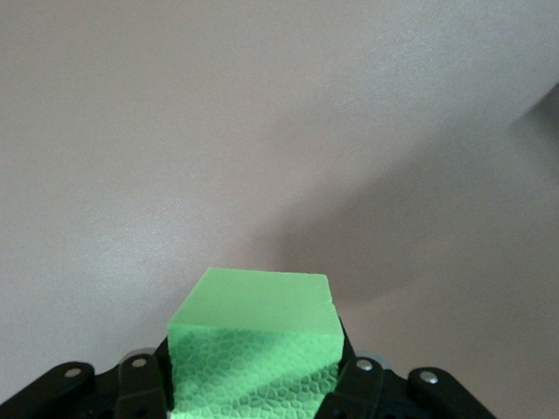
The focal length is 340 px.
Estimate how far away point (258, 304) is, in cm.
12.9
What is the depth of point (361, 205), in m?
0.238
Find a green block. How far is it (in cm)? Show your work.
Pixel: (257, 336)
Edges: (169, 343), (342, 343)
Span in the image = 342 - 169 = 173 px
True span ~ 5.9 cm
Distance from the camera = focal length * true span / span in the image = 340 * 5.9 / 173 = 11.6 cm
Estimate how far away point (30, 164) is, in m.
0.235
